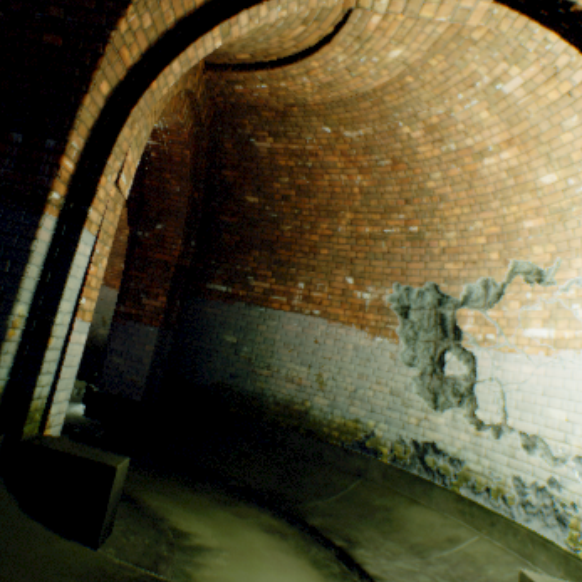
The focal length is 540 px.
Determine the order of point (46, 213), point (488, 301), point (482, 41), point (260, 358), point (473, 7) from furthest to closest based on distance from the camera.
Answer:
point (260, 358) > point (488, 301) > point (482, 41) > point (473, 7) > point (46, 213)

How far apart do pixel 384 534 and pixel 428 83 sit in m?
4.66

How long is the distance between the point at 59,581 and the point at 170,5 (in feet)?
12.7

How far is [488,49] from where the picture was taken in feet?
16.1

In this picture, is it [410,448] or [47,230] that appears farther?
[410,448]

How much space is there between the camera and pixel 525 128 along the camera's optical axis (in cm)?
537

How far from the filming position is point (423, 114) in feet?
20.2

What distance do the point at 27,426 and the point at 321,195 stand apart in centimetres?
531

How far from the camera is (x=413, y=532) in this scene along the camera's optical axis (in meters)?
5.92

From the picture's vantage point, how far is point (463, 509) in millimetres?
6071

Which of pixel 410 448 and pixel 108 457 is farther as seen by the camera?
pixel 410 448

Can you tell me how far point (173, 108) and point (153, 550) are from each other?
4.40 metres

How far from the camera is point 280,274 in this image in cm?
835

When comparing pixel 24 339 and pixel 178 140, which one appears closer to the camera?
pixel 24 339

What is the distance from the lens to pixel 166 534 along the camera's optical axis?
432cm

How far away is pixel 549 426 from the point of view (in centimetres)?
545

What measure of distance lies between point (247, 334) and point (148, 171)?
2899 millimetres

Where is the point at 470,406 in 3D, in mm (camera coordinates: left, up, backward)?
(-1913, -1243, -6420)

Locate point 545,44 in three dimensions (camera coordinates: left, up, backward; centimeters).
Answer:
(-188, 187, -424)

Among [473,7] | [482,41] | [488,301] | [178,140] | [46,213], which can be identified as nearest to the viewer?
[46,213]

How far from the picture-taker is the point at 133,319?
307 inches

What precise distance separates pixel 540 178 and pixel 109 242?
4.16 meters

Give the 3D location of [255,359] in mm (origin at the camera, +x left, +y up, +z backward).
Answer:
(594, -1020, -8296)
